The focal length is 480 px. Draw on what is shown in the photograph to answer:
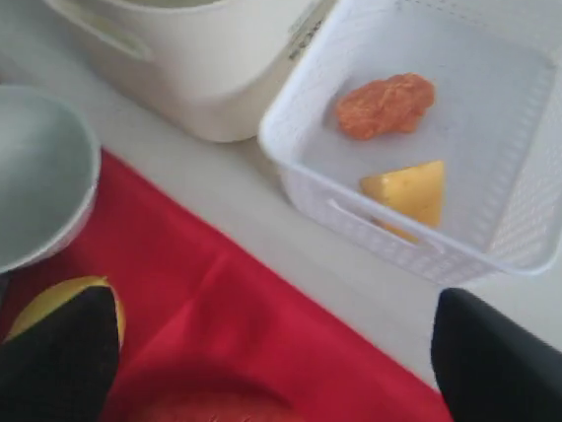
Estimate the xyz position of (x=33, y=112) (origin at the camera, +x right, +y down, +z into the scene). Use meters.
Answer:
(-0.159, -0.063, 0.309)

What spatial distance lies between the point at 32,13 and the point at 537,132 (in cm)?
39.6

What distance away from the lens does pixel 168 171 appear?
0.335 m

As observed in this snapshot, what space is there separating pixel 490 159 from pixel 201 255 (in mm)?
199

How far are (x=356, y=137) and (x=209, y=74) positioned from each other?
0.382 ft

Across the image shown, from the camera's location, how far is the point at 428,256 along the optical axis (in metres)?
0.254

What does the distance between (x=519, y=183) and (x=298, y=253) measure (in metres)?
0.148

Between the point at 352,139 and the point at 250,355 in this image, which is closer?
the point at 250,355

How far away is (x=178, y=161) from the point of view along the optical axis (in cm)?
33.8

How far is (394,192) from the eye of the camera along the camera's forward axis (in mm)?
264

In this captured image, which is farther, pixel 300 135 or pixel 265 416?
pixel 300 135

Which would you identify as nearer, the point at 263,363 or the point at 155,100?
the point at 263,363

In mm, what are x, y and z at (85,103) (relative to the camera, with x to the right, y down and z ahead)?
(-145, -80, 357)

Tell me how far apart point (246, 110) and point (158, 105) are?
70mm

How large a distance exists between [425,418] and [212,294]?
0.441ft

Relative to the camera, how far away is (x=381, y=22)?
0.354 meters

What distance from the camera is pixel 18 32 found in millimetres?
385

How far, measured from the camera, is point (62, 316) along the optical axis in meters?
0.098

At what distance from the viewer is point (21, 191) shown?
322mm

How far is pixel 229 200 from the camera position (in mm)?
326

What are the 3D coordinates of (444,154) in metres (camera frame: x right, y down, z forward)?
(0.109, -0.038, 0.326)
